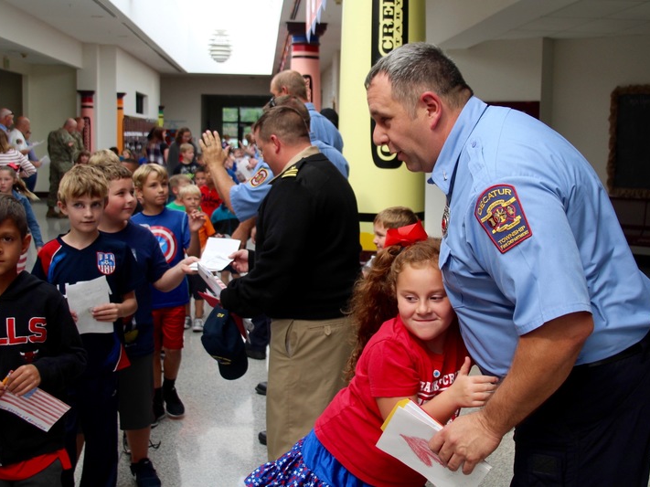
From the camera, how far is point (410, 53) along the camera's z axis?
1793mm

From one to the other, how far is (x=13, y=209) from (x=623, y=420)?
1.97 metres

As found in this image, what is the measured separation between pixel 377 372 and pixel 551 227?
0.65 metres

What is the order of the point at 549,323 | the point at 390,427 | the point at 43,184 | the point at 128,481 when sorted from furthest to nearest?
the point at 43,184
the point at 128,481
the point at 390,427
the point at 549,323

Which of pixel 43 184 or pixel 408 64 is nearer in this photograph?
pixel 408 64

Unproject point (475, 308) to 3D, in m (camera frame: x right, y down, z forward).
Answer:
(0.34, 0.15, 1.70)

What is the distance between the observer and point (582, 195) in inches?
63.5

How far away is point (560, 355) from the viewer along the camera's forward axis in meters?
1.49

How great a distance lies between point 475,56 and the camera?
367 inches

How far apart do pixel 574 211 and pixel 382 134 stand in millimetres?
500

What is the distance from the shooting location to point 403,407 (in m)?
1.69

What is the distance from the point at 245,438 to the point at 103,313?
1.57 m

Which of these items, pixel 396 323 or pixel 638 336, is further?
pixel 396 323

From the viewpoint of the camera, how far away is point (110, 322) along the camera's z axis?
118 inches

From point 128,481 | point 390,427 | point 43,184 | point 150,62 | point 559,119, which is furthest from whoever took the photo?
point 150,62

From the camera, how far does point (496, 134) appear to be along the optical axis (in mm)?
1656

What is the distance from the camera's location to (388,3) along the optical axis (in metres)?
4.87

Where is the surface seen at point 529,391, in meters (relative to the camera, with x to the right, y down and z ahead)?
(0.41, 0.30, 1.51)

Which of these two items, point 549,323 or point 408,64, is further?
point 408,64

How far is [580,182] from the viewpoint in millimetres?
1616

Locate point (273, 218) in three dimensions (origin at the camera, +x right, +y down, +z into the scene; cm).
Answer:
(-19, -9, 282)

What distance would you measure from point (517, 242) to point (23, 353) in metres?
1.72

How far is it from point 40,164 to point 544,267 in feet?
38.0
